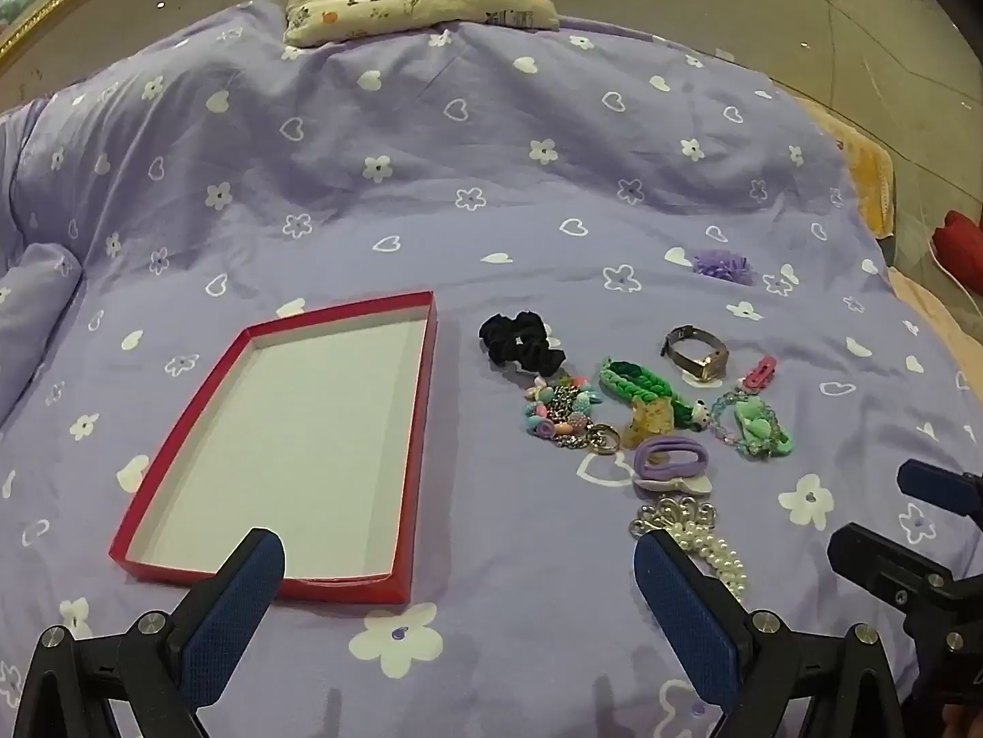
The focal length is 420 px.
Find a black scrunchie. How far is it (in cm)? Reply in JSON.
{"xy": [519, 344], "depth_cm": 32.9}
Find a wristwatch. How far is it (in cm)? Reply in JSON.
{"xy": [696, 357], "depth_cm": 32.0}
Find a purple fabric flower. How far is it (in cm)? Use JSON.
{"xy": [724, 265], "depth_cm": 39.5}
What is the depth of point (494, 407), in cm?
29.9
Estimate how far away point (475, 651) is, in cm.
15.8
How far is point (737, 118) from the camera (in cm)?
46.6
